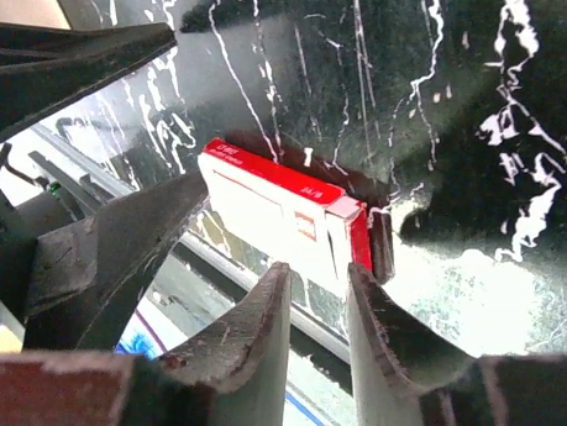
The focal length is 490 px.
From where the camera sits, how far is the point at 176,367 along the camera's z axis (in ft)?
0.241

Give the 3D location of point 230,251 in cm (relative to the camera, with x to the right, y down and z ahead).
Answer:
(-2.7, 2.0, 25.7)

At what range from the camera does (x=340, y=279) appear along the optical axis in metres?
0.161

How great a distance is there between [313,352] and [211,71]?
153mm

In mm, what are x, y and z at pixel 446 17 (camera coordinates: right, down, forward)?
(33, -39, 95)

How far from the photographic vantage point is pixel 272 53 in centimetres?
14.4

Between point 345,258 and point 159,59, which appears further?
point 159,59

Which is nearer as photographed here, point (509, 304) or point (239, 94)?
point (509, 304)

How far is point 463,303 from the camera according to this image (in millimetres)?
136

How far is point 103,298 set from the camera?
0.538ft

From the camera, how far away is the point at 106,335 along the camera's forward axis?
0.539 feet

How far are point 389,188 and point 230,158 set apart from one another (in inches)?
2.73

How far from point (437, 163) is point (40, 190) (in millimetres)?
494

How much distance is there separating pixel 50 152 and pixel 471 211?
0.448 meters

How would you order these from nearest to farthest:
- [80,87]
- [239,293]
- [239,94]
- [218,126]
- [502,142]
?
[502,142] → [80,87] → [239,94] → [218,126] → [239,293]

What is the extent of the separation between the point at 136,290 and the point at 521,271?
5.01 inches

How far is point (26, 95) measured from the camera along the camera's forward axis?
13.3cm

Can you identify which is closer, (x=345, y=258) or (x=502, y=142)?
(x=502, y=142)

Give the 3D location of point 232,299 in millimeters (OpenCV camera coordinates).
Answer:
(-30, 52, 297)

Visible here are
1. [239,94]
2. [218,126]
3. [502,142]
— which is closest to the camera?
[502,142]

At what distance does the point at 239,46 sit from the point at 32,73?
5.9 cm

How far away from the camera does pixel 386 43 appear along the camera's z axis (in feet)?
0.360

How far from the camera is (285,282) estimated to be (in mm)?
139
